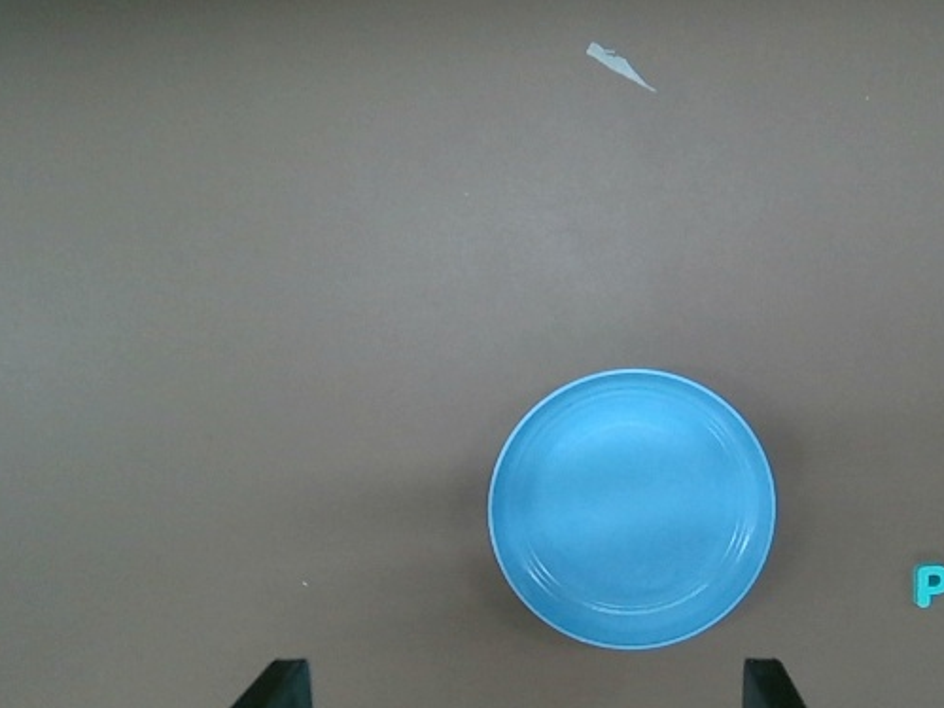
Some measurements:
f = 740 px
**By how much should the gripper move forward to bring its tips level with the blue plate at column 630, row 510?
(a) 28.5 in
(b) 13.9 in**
b

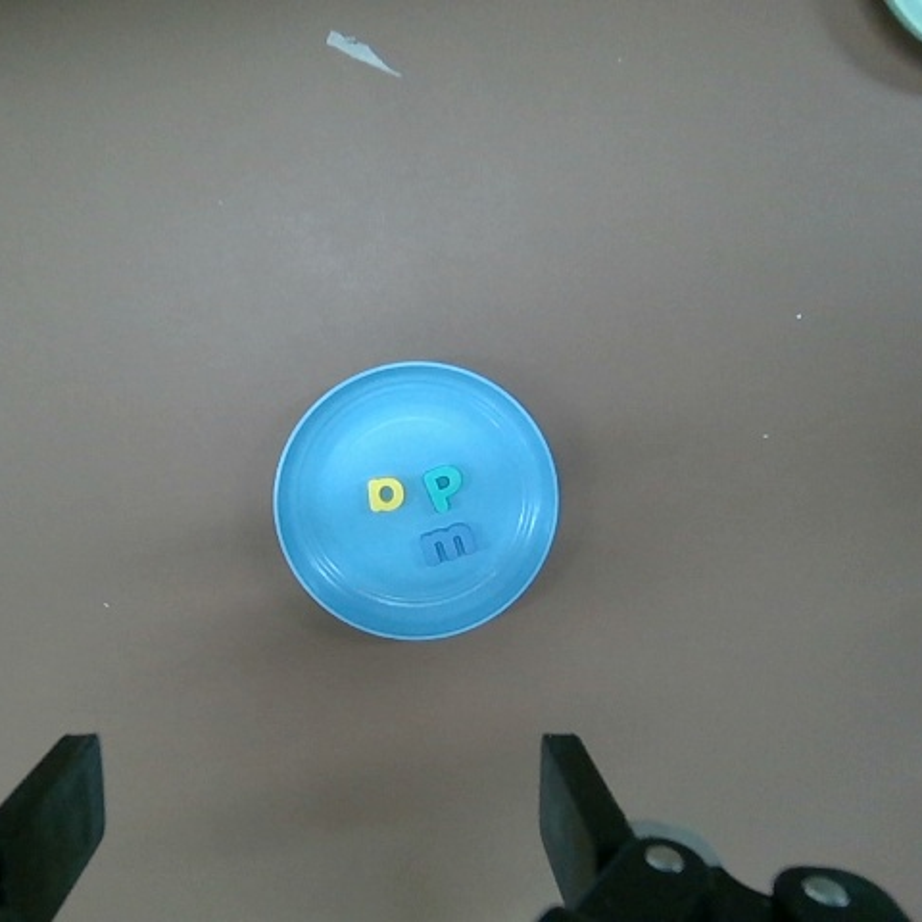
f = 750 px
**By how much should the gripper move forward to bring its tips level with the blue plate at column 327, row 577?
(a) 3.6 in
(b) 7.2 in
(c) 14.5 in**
c

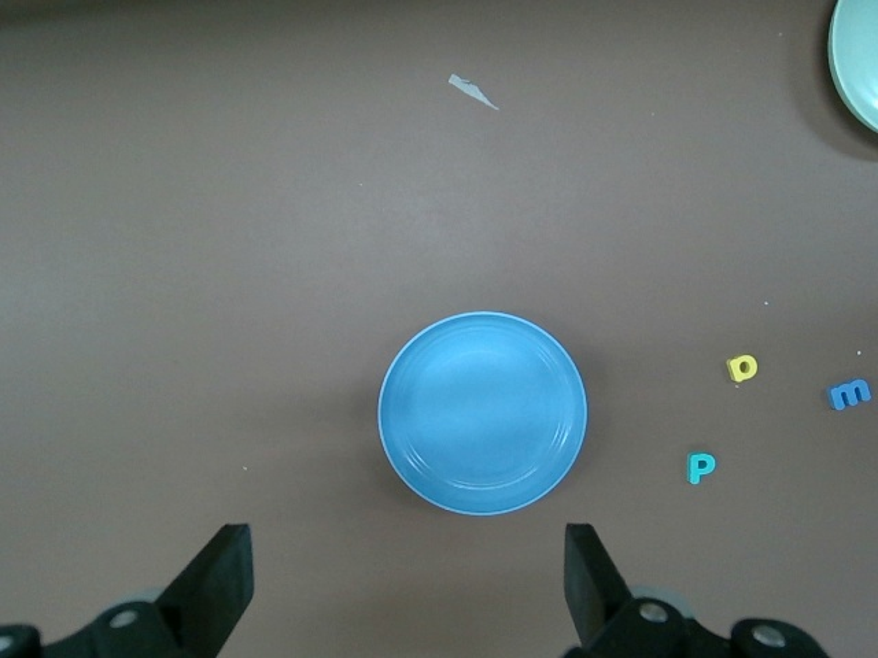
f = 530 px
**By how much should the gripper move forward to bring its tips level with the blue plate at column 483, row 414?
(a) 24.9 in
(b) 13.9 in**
b

